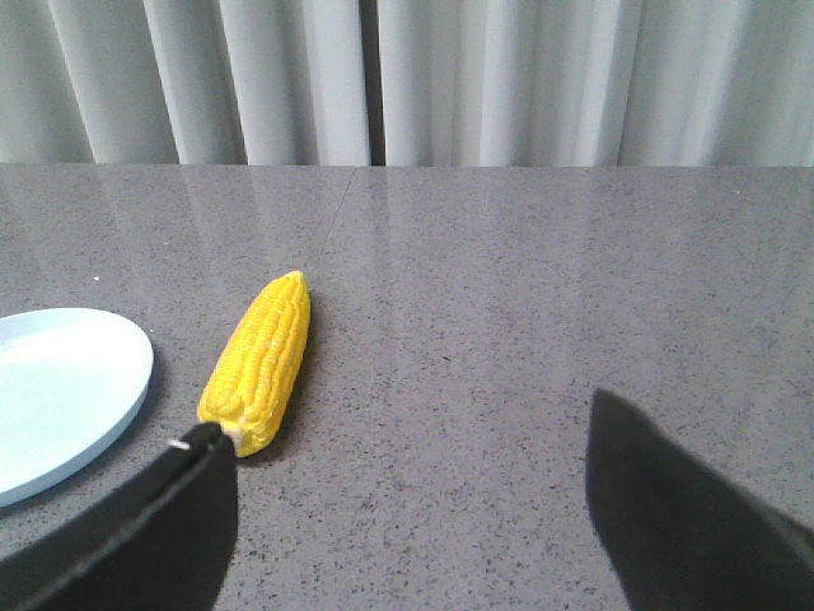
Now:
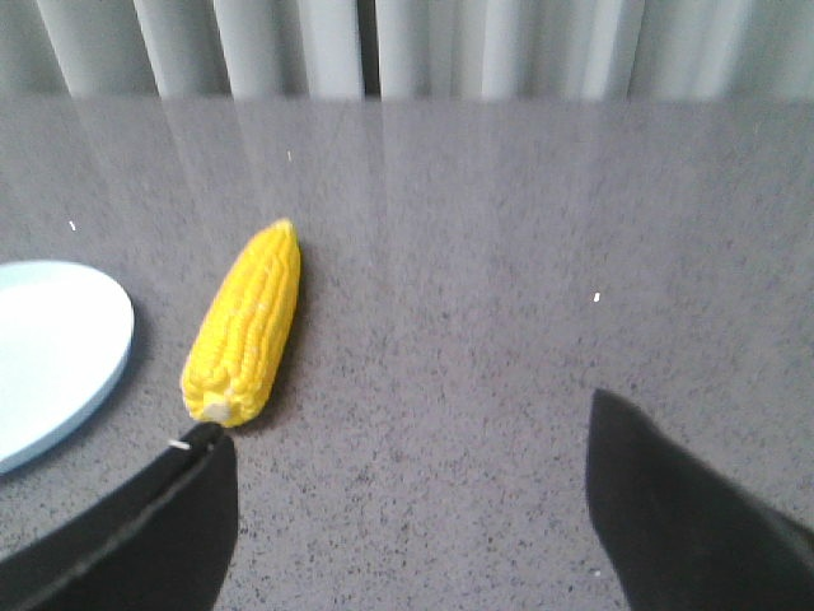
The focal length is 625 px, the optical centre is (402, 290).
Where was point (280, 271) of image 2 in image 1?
[291, 313]
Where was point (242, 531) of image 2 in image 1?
[251, 552]
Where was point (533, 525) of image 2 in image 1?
[530, 548]
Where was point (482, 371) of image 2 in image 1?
[481, 407]
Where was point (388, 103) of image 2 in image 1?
[392, 170]
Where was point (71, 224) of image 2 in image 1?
[95, 277]
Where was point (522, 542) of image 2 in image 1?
[519, 564]
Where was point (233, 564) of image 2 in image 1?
[242, 584]
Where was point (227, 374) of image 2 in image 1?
[241, 402]
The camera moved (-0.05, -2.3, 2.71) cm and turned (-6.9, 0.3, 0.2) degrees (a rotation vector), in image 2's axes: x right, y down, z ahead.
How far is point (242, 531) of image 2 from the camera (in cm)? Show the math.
Match in image 1: (251, 552)
Lens distortion: small
Without the rotation = (251, 552) rotated by (6.9, -0.3, -0.2) degrees = (255, 468)
Disparity in y = 468 - 531 = -63 px
Pixels from centre = 468 - 290 = 178 px
Depth = (focal length * move down - pixels from centre * move ahead) / disparity = (625 * (-2.3) - 178 * 2.71) / (-63) = (-1437.5 - 482.38) / (-63) = -1919.88 / (-63) = 30.5 cm
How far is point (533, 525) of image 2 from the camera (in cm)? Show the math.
Match in image 1: (530, 548)
Lens distortion: small
Without the rotation = (530, 548) rotated by (6.9, -0.3, -0.2) degrees = (522, 463)
Disparity in y = 463 - 525 = -62 px
Pixels from centre = 463 - 290 = 173 px
Depth = (focal length * move down - pixels from centre * move ahead) / disparity = (625 * (-2.3) - 173 * 2.71) / (-62) = (-1437.5 - 468.83) / (-62) = -1906.33 / (-62) = 30.7 cm
